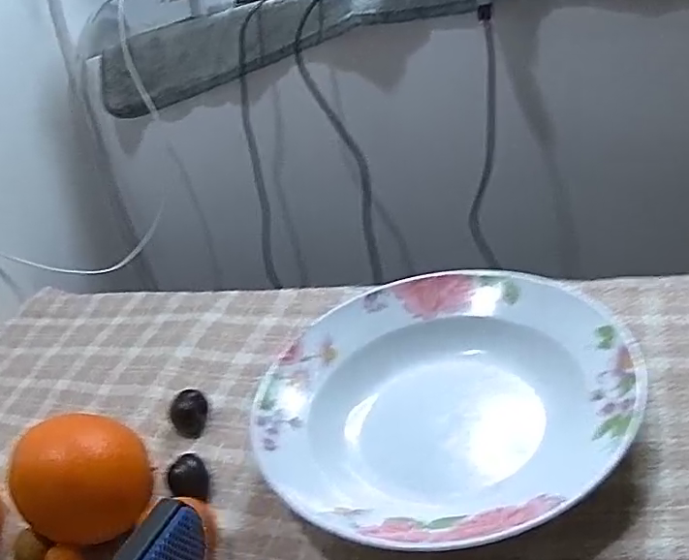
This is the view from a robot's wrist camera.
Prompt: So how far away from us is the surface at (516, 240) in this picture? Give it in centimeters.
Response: The depth is 55.3cm.

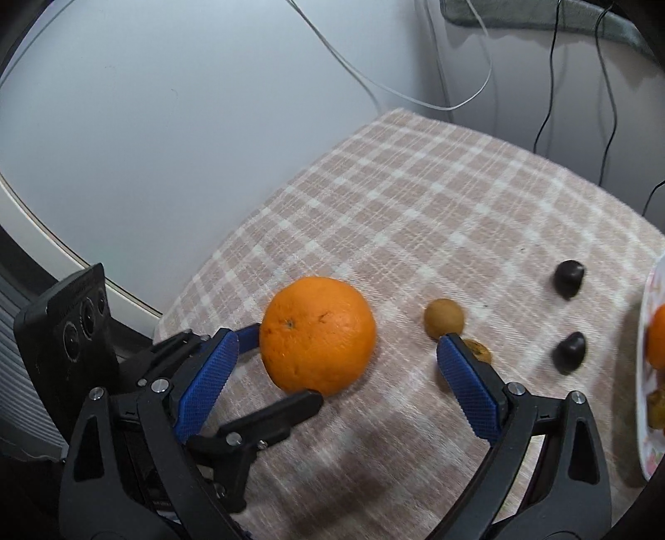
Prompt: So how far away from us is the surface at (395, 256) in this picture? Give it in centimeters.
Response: The depth is 19.3cm.

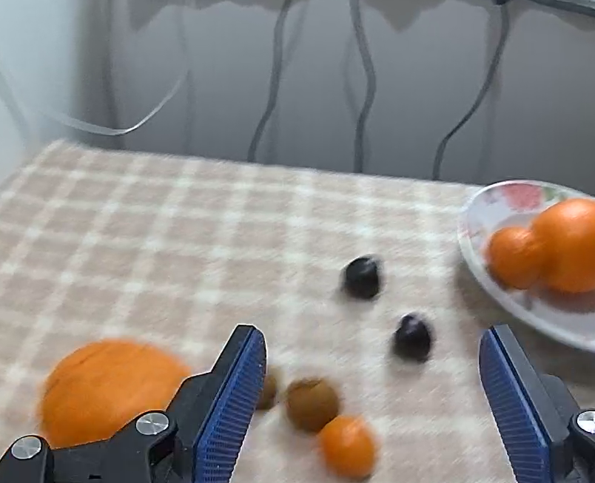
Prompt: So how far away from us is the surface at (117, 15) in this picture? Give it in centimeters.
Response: The depth is 47.3cm.

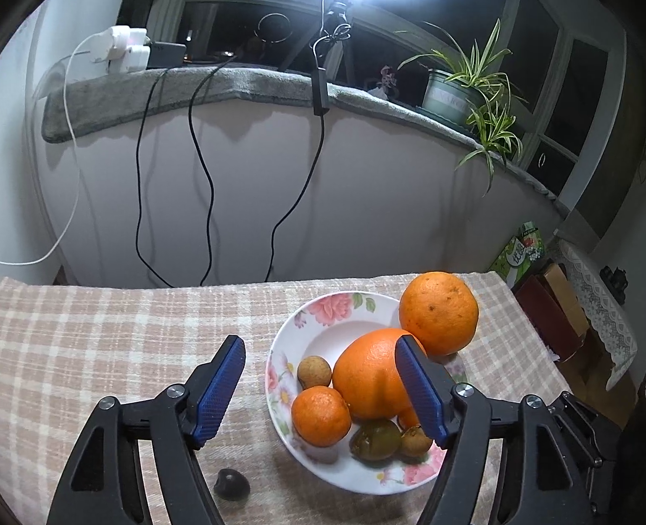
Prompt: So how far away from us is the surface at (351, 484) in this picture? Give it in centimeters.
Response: The depth is 11.3cm.

